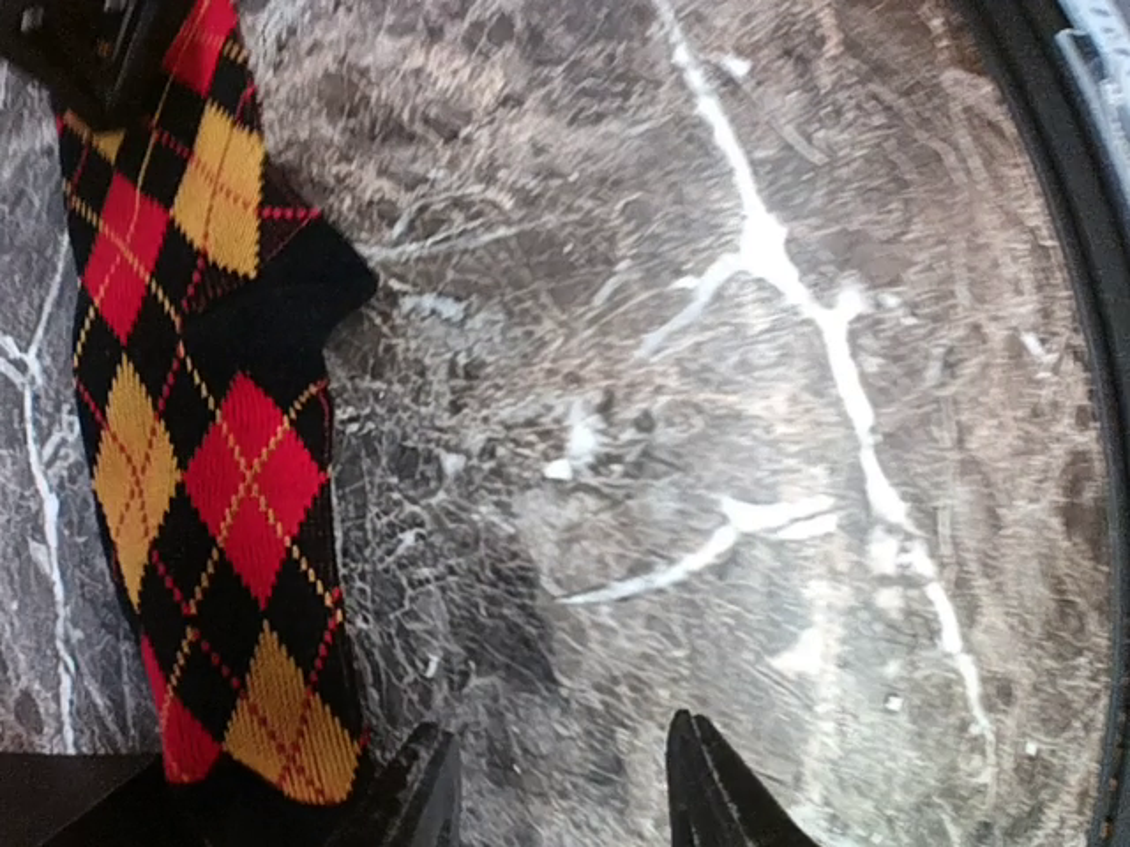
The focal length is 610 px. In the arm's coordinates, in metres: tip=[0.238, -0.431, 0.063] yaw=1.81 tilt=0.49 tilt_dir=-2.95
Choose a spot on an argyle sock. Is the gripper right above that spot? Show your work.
Argyle sock: at (218, 281)
Spot straight below the gripper: (559, 665)
Offset right in the picture ≈ -0.085 m
Offset up in the picture ≈ 0.096 m
Picture right, in the arm's axes = (cos(yaw), sin(yaw)) = (cos(1.81), sin(1.81)) = (-0.237, 0.972)
Picture up, in the arm's axes = (-sin(yaw), cos(yaw)) = (-0.972, -0.237)
Move = offset right × picture right + offset up × picture up = -0.085 × (-0.237, 0.972) + 0.096 × (-0.972, -0.237) = (-0.073, -0.105) m
New position = tip + move = (0.238, -0.431) + (-0.073, -0.105) = (0.165, -0.536) m
Length of the move = √((-0.073)² + (-0.105)²) = 0.128 m
Lined up (within 0.02 m)? 0.128 ≥ 0.02, so no
